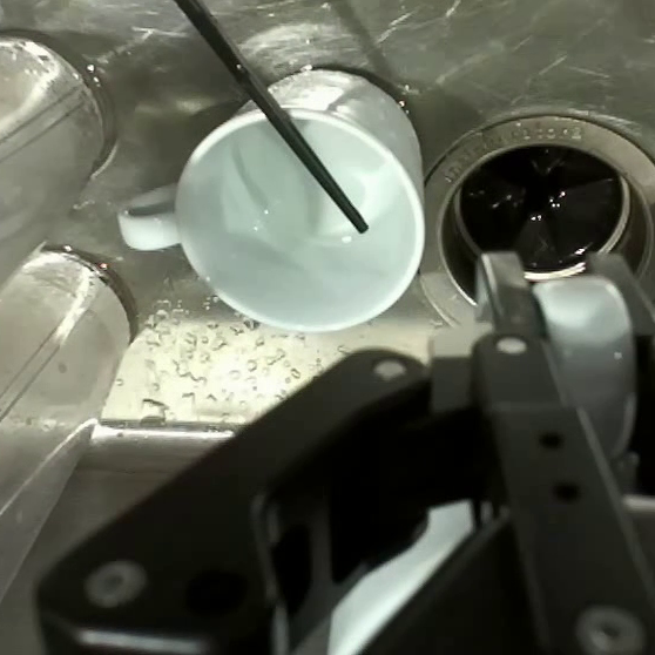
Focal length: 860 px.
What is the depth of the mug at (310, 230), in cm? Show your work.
True size ≈ 8.8 cm
Edges: (221, 126), (381, 312)
Size in pixels = √((381 - 221)² + (312 - 126)²) = 245 px
Depth = focal length × true size / size in pixels = 860 × 8.8 / 245 = 30.9 cm
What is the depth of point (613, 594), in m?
0.073
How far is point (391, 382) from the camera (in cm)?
11.7
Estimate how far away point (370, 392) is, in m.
0.115
